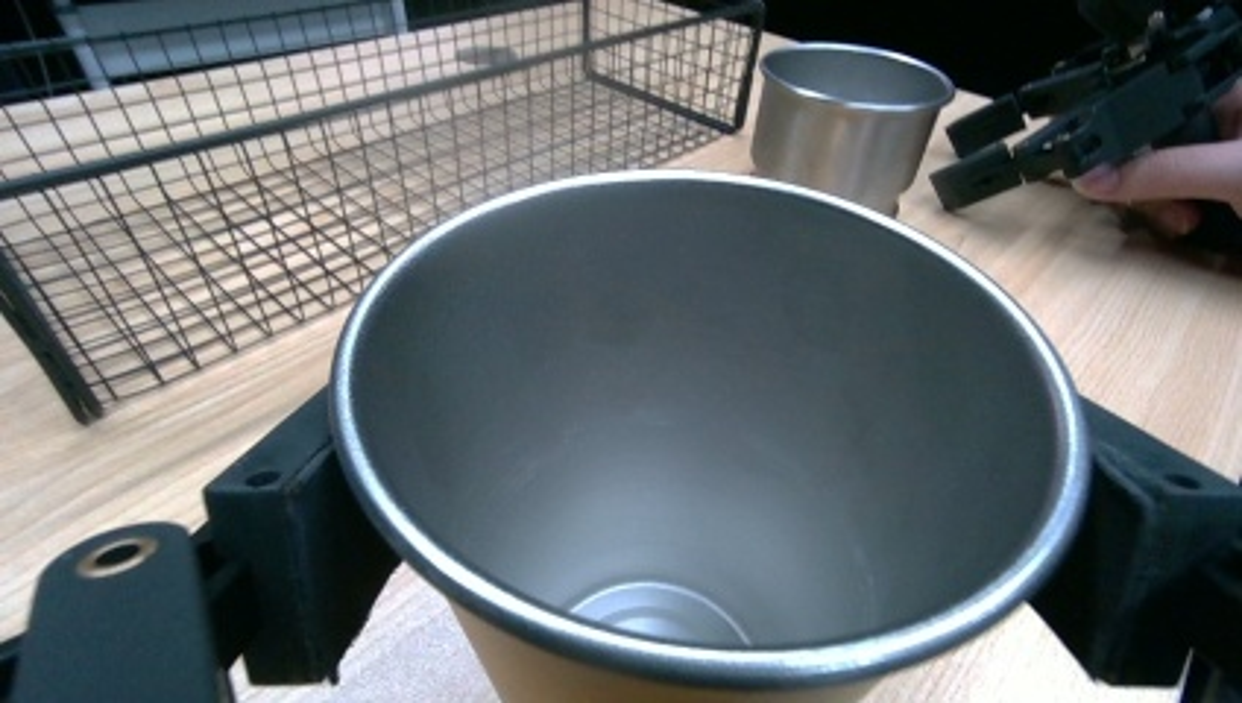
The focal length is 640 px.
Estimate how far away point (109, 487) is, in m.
0.191
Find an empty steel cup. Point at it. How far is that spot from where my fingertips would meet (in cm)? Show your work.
Where the fingertips would meet: pixel (675, 394), depth ≈ 11.4 cm
Empty steel cup: pixel (704, 440), depth ≈ 13.0 cm
Ahead = object depth − fingertip depth = 13.0 − 11.4 = 1.6 cm
Right of the fingertips ≈ 0.7 cm
Down from the fingertips ≈ 1.1 cm
Distance = √(ahead² + right² + down²) = √(1.6² + 0.7² + 1.1²) = 2.1 cm
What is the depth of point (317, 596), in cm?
6.6
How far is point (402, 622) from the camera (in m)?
0.166
